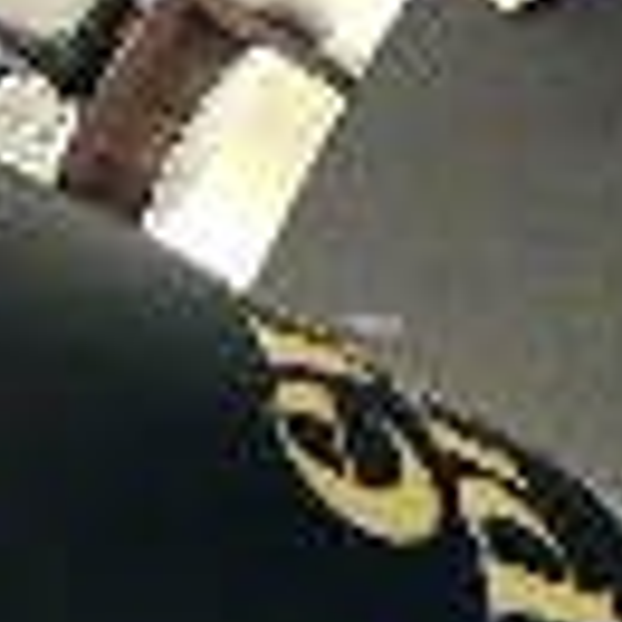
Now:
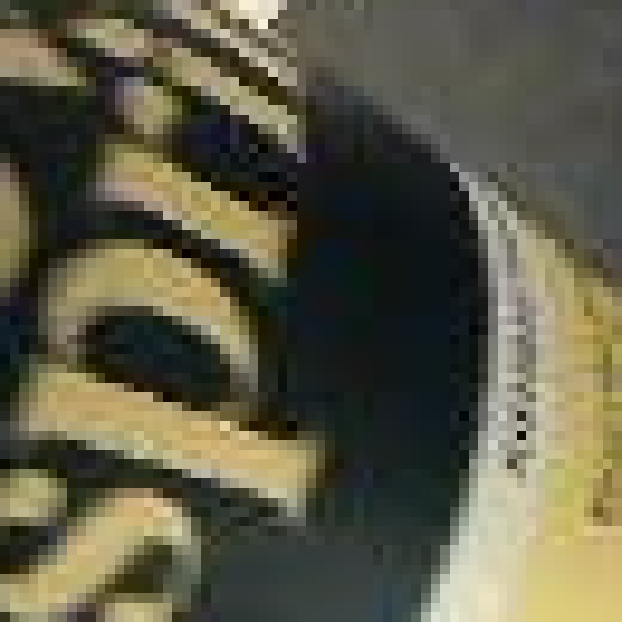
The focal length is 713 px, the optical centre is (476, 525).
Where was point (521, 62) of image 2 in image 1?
[610, 163]
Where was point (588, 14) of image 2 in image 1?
out of view
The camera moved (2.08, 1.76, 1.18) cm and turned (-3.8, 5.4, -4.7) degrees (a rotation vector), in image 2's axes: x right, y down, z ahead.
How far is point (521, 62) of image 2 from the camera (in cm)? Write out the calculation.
In image 1: (610, 163)
Lens distortion: too large to triangulate
Depth ≈ 21.3 cm
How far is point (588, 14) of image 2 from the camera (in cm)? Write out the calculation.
In image 1: out of view, so can't triangulate
Depth ≈ 20.1 cm
